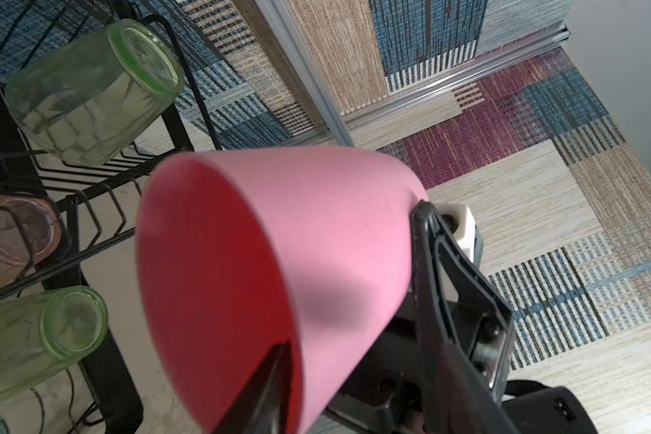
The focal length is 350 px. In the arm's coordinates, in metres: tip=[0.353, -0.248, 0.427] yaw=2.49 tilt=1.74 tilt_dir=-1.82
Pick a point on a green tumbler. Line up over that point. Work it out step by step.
Green tumbler: pixel (18, 341)
Spot straight below the gripper: (350, 371)
Error right in the image ≈ -0.035 m
Error up in the image ≈ 0.194 m
Image right, in the arm's axes = (cos(yaw), sin(yaw)) = (cos(2.49), sin(2.49)) = (-0.795, 0.606)
Image up, in the arm's axes = (-sin(yaw), cos(yaw)) = (-0.606, -0.795)
Move = error right × image right + error up × image up = -0.035 × (-0.795, 0.606) + 0.194 × (-0.606, -0.795) = (-0.090, -0.175) m
Target = tip + move = (0.353, -0.248) + (-0.090, -0.175) = (0.263, -0.423) m
Distance to move = √((-0.090)² + (-0.175)²) = 0.197 m
Already lined up (within 0.02 m)? 0.197 ≥ 0.02, so no
